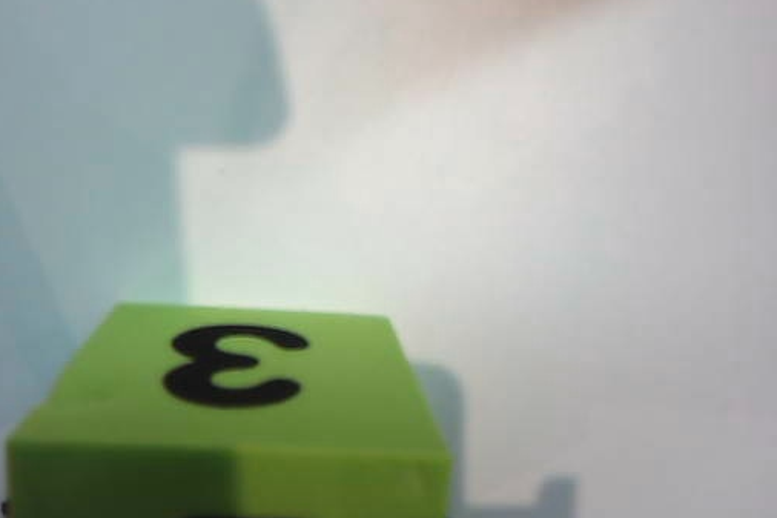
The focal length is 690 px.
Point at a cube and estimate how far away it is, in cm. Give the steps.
Pixel: (231, 497)
Edges: (6, 461), (450, 461)
Span in the image = 450 - 6 = 444 px
True span ≈ 4.9 cm
Depth = focal length · true span / span in the image = 690 · 4.9 / 444 = 7.6 cm
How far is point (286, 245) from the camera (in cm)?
12.4
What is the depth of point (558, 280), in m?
0.125
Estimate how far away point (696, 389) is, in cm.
13.0
